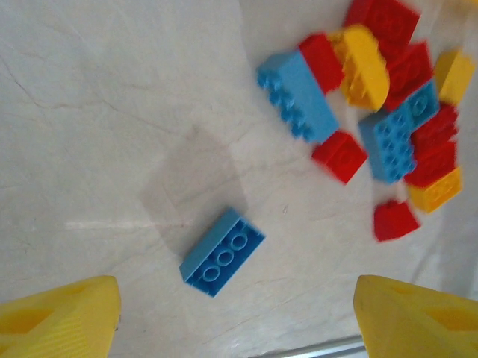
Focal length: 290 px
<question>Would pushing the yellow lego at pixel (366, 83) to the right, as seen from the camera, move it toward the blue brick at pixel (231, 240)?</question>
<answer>no</answer>
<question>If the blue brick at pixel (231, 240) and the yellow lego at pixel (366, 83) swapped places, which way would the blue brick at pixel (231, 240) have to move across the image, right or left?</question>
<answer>right</answer>
